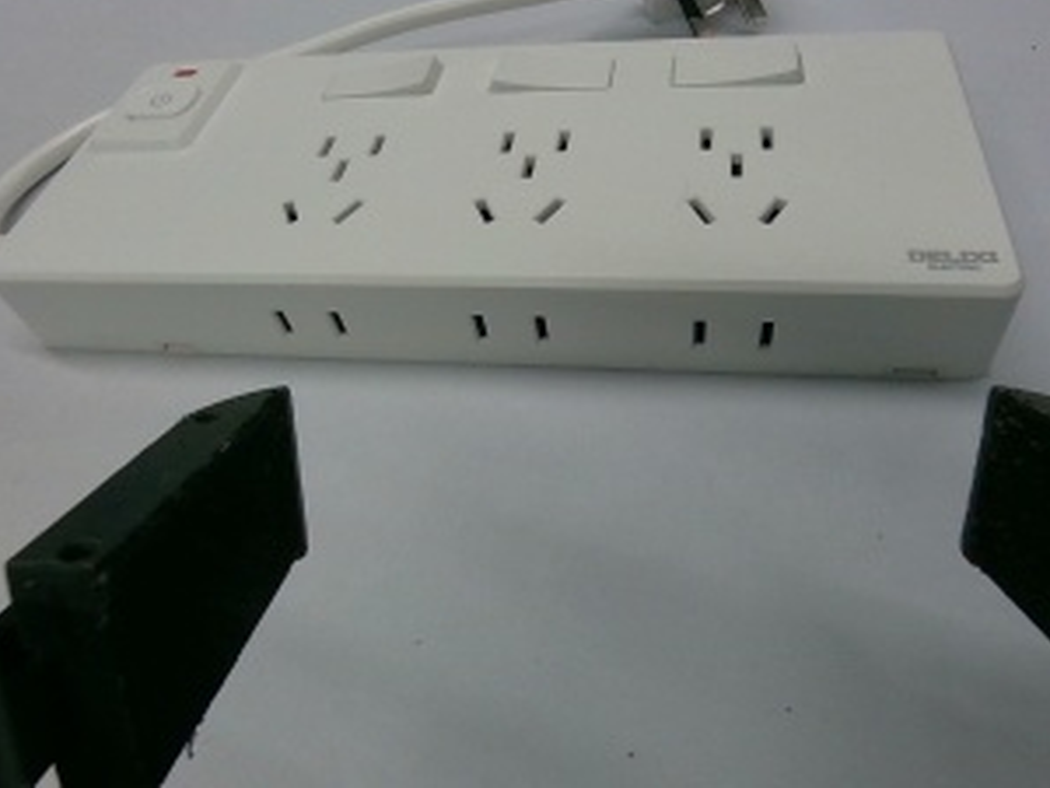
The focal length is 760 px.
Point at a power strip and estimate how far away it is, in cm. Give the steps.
Position in the image: (684, 204)
Opposite edges: (29, 206), (999, 206)
Apparent size = 999 - 29 = 970 px
Actual size ≈ 21.1 cm
Distance = focal length × actual size / apparent size = 760 × 21.1 / 970 = 16.5 cm
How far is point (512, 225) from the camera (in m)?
0.154
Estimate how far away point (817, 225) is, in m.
0.144
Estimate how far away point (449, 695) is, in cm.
12.2
